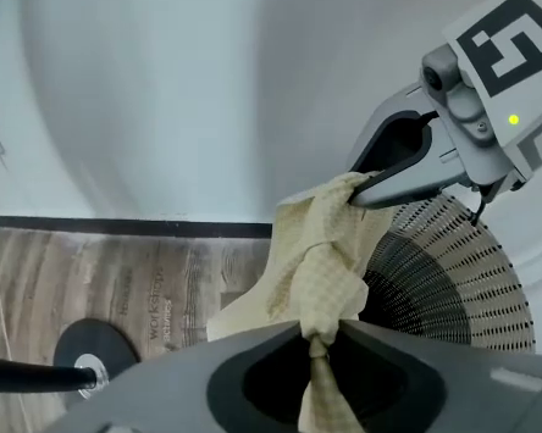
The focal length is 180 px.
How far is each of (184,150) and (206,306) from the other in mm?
369

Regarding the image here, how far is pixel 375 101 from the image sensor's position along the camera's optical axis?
0.835 feet

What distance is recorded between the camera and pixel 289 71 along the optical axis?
231 mm

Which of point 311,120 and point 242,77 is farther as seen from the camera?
point 311,120

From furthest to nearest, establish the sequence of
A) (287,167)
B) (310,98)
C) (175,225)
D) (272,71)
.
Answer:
(175,225)
(287,167)
(310,98)
(272,71)

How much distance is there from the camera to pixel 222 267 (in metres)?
0.522

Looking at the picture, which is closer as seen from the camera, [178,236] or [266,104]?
[266,104]

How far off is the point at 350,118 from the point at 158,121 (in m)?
0.325

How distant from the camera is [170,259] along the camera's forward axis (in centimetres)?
50.6

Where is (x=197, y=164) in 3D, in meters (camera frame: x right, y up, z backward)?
(-0.144, 0.101, -0.357)

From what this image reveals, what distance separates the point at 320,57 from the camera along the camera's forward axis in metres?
0.212

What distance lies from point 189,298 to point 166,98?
0.439 m

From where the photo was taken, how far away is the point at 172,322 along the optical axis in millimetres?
412

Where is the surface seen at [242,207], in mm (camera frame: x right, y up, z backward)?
(-71, 21, -466)

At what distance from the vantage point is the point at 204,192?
417 mm

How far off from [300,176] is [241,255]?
0.988 ft

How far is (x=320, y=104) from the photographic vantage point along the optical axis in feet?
0.881

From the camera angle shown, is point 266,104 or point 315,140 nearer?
point 266,104

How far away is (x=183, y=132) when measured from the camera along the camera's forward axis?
304mm

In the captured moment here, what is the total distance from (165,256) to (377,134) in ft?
1.868

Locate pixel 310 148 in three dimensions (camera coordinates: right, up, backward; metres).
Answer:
(0.072, 0.132, -0.337)

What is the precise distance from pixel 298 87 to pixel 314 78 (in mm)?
27

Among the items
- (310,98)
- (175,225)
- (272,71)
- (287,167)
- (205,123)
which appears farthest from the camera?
(175,225)
